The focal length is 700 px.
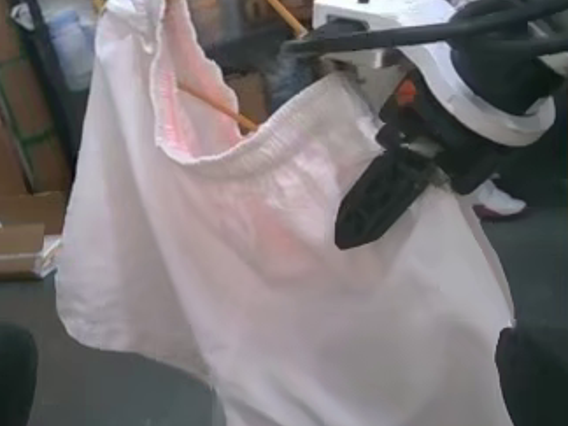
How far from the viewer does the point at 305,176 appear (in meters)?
0.40

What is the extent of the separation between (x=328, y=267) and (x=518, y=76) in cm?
15.8

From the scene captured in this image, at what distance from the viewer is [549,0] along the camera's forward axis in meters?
0.28

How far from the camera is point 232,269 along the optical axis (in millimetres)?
462

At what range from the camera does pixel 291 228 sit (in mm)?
416

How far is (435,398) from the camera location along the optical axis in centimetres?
40.2

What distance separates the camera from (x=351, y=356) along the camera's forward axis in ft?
1.41

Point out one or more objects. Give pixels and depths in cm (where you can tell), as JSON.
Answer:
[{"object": "wire hanger", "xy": [213, 44]}, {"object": "shorts", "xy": [302, 326], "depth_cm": 44.5}]

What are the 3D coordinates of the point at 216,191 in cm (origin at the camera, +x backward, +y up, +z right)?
(-43.8, 1.3, -4.3)

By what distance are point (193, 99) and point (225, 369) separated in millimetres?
187

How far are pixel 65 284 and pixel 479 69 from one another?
42.1 centimetres

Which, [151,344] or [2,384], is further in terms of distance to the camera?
[151,344]

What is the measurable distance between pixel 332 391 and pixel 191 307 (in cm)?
11.3

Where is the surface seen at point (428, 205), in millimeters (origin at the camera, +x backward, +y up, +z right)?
(-368, 3, 73)

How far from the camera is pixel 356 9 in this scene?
333mm

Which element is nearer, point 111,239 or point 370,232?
point 370,232

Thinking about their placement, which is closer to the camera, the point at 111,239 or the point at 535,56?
the point at 535,56

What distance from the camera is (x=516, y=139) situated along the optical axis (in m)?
0.32
